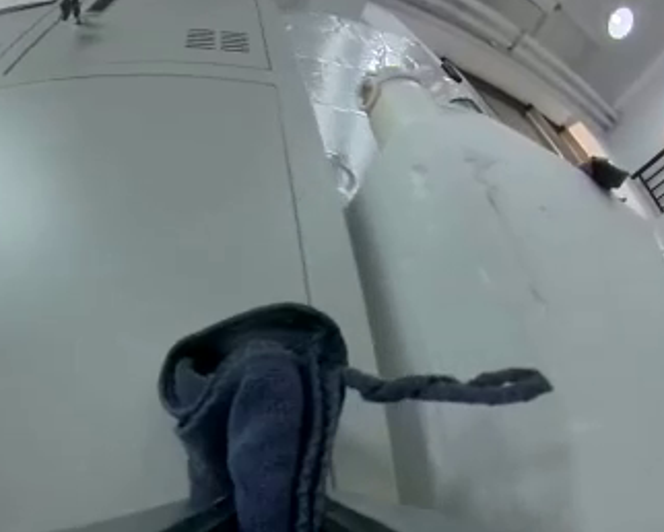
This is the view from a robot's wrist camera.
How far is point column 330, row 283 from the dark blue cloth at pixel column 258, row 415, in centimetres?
10 cm
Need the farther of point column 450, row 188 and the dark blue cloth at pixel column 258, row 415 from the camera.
Point column 450, row 188
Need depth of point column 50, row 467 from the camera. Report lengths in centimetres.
7 cm
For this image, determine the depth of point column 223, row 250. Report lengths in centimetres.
16 cm
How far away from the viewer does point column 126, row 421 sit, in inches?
4 in
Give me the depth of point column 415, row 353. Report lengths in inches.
6 in
